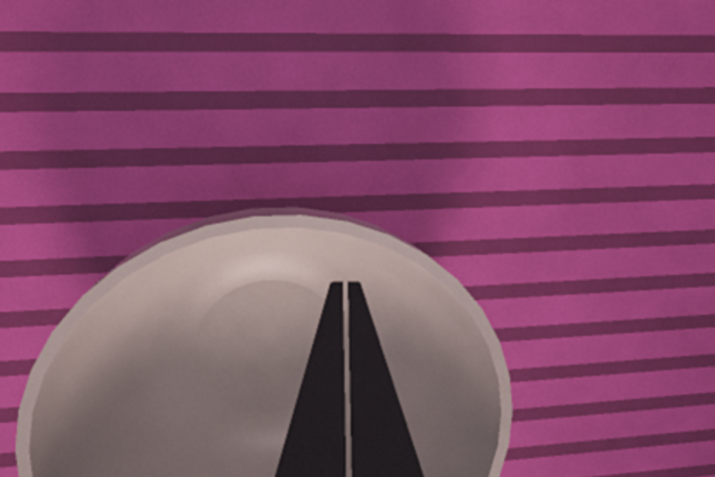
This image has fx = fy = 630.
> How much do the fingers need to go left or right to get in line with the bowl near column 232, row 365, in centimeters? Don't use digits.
Left by four centimetres.
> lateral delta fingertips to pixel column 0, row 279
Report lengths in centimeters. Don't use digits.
Left by ten centimetres.
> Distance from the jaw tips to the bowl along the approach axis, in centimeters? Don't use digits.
Three centimetres.
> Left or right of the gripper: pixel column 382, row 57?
Right.
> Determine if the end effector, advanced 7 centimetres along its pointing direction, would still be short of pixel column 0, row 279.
No.
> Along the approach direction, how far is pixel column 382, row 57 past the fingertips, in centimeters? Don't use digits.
Eight centimetres.
